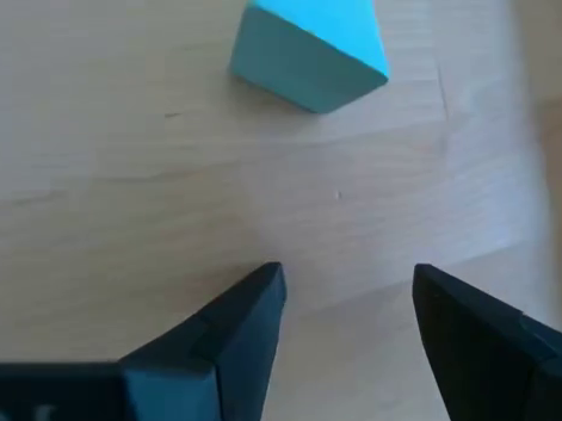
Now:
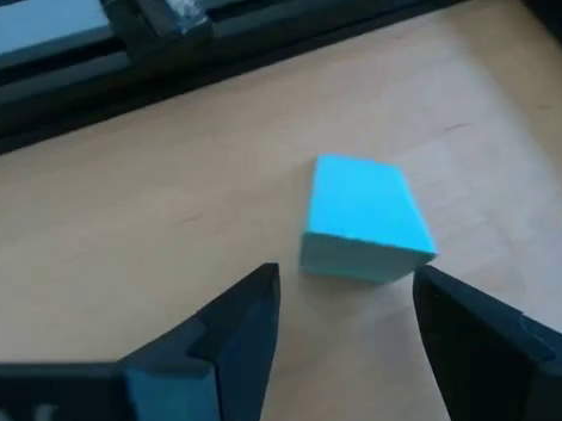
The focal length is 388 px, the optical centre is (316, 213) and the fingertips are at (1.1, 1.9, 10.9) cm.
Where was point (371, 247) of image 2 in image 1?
[324, 47]
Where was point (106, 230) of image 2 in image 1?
out of view
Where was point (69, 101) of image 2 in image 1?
out of view
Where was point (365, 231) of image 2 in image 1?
[319, 28]
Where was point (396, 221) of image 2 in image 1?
[354, 27]
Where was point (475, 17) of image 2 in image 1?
out of view
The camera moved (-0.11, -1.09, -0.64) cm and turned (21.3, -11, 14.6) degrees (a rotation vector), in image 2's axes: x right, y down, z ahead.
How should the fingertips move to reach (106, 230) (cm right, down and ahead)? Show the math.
Same point in image 1: out of view, so can't triangulate
Depth: about 13.1 cm
Right of the camera = (x - centre x) * depth / focal length = (106 - 316) * 13.1 / 388 = -7.1 cm
Down from the camera = (y - centre y) * depth / focal length = (230 - 213) * 13.1 / 388 = 0.6 cm
From the fingertips = (right, down, depth) - fingertips = (-7.1, 0.6, 13.1) - (1.1, 1.9, 10.9) = (-8.2, -1.3, 2.2) cm
Between the fingers? no
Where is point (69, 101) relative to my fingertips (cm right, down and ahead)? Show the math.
Same point in image 1: out of view, so can't triangulate
Depth: about 13.7 cm
Right of the camera = (x - centre x) * depth / focal length = (69 - 316) * 13.7 / 388 = -8.7 cm
Down from the camera = (y - centre y) * depth / focal length = (101 - 213) * 13.7 / 388 = -4.0 cm
From the fingertips = (right, down, depth) - fingertips = (-8.7, -4.0, 13.7) - (1.1, 1.9, 10.9) = (-9.8, -5.9, 2.8) cm
Between the fingers? no
